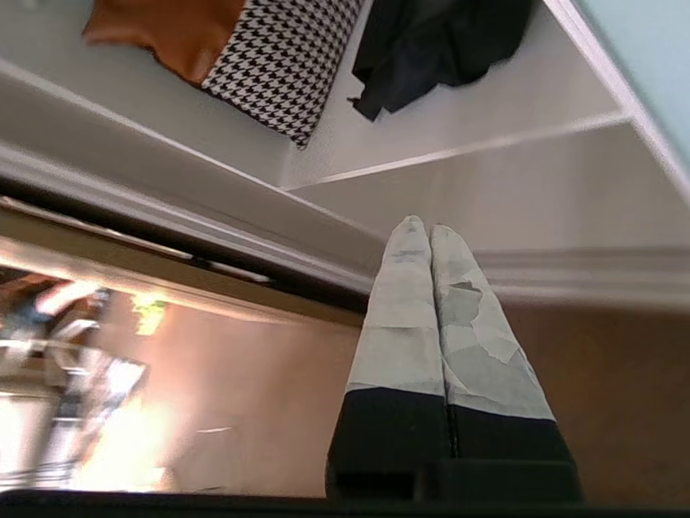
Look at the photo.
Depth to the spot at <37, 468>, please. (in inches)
about 128.6 inches

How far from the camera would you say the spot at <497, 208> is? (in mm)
about 1097 millimetres

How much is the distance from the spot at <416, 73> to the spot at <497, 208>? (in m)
about 0.552 metres

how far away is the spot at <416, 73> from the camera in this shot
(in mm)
about 635 millimetres

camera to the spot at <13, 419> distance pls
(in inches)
about 128.2 inches

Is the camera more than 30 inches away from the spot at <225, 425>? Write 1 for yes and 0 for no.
1

